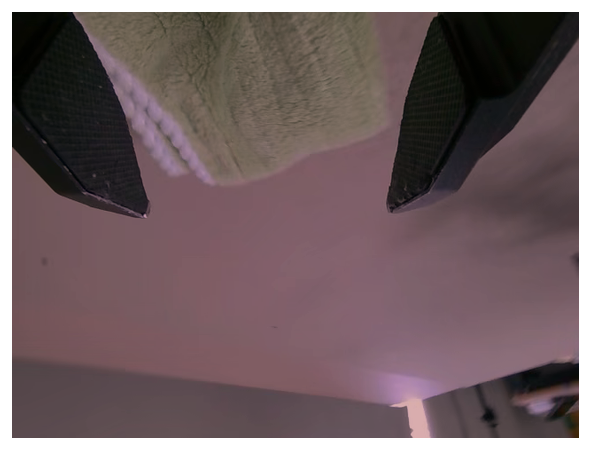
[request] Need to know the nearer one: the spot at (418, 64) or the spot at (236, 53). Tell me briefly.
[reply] The spot at (418, 64), I think.
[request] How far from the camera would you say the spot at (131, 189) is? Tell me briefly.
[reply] Estimated at 9.3cm.
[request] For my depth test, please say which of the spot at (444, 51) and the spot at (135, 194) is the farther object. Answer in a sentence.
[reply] The spot at (135, 194) is deeper.
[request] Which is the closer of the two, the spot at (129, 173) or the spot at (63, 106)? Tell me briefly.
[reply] Looks like the spot at (63, 106).
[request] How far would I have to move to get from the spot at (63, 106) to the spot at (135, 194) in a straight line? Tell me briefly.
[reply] Best guess: 3.2cm.
